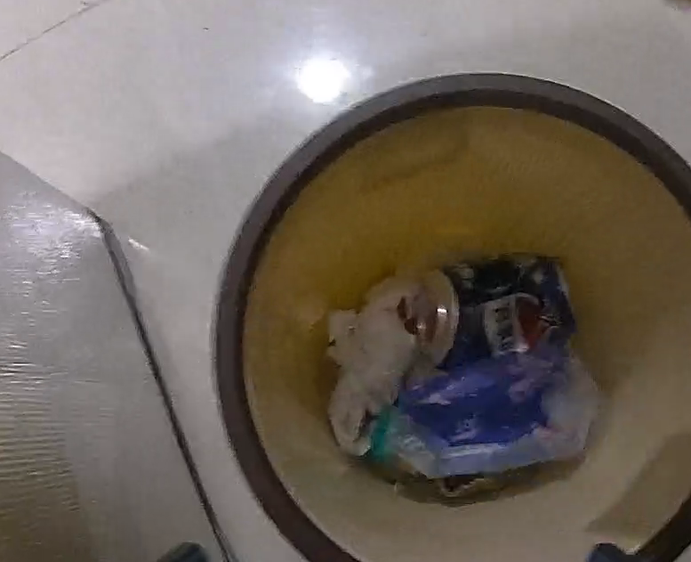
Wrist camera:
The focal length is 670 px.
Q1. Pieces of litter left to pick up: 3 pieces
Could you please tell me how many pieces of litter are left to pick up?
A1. There are 3 pieces of litter left to pick up.

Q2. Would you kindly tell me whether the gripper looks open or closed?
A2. It looks open.

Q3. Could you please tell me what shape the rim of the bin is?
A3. The rim of the bin is round.

Q4. Depth of the point at [349, 474] from the viewer? I need it in centimetres. No need to be exact.
A4. The point at [349, 474] sits about 42 cm away.

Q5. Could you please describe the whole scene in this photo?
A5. The photo looks down into a bin with a dark rim and a yellowish inside, standing on a shiny, pale floor. Inside it are a dark blue drink can, some crumpled white material and a blue and clear plastic wrapper. A bright light is reflected on the floor, and a grey surface with a dark edge is on the left.

